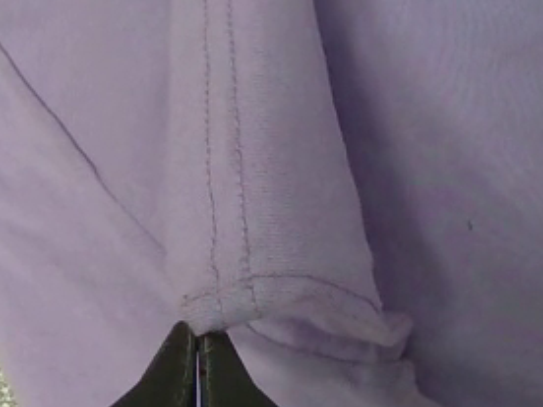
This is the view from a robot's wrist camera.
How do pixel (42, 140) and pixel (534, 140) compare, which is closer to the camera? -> pixel (534, 140)
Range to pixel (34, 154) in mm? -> 267
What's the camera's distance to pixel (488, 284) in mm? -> 169
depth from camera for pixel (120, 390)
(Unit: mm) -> 226
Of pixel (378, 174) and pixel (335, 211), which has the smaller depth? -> pixel (335, 211)
